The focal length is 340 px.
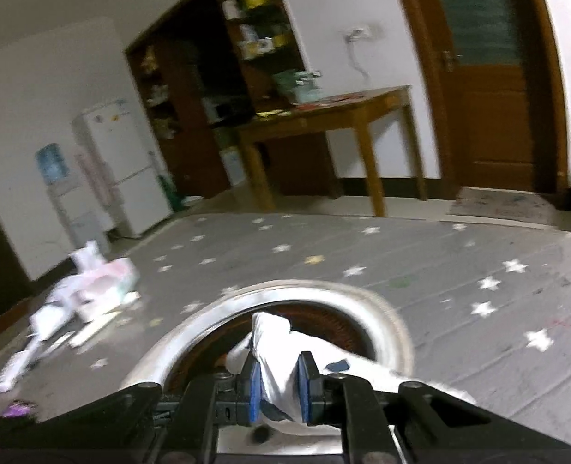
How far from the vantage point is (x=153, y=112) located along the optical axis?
3.610m

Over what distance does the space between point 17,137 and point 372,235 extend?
3.662 meters

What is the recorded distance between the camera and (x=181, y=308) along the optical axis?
466 mm

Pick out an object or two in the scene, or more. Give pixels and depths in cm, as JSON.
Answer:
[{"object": "wooden side table", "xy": [325, 119], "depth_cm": 149.9}, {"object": "garment", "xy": [279, 354], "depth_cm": 13.7}]

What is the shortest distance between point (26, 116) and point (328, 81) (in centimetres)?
295.8

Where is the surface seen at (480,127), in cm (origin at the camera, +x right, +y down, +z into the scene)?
(123.8, -70.9, 187.0)

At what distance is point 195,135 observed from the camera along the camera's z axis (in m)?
3.491

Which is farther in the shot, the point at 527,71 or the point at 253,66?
the point at 253,66

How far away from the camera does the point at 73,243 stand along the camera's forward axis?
120.79 inches

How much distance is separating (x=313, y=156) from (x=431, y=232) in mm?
2190

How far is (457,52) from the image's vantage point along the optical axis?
1754mm

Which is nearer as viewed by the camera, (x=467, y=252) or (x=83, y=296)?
(x=467, y=252)

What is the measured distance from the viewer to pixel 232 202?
3.292 meters

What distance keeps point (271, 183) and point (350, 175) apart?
97.3 cm

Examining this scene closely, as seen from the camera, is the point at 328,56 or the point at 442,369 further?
the point at 328,56

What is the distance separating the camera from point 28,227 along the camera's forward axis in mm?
2751

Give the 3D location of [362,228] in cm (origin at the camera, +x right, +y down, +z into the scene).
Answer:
(11.8, -0.7, 52.2)

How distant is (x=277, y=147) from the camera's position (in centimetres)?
275.1
